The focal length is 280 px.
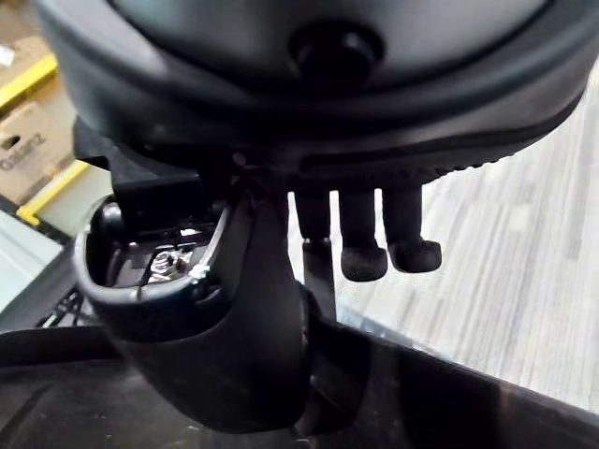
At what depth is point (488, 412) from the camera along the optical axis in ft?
0.203

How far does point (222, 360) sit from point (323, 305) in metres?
0.062

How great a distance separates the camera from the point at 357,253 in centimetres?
13.1

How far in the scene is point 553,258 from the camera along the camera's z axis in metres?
0.169

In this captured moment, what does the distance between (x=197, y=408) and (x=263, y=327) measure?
0.025 metres

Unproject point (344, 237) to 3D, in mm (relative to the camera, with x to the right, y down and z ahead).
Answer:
(19, 4, 132)

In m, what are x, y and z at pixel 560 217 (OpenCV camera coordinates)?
(0.168, -0.007, 0.184)

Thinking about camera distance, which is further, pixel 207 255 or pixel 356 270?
pixel 356 270

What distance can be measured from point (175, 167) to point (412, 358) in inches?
2.92

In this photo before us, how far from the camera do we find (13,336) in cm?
16.9

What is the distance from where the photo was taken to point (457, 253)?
18.8cm

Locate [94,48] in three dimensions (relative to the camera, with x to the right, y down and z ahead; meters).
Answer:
(-0.036, -0.031, 0.047)

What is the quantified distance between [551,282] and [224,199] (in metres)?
0.191

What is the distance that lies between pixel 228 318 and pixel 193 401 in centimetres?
2.6

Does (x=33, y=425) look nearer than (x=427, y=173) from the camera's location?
No

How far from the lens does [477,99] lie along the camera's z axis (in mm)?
54

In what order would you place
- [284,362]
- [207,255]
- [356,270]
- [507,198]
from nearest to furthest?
[207,255] < [284,362] < [356,270] < [507,198]

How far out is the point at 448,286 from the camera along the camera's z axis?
6.92 inches

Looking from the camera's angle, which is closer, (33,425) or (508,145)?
(508,145)

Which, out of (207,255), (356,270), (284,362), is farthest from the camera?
(356,270)

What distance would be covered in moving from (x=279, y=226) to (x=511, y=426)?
0.069m

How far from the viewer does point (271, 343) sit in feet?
0.235

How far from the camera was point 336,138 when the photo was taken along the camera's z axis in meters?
0.059
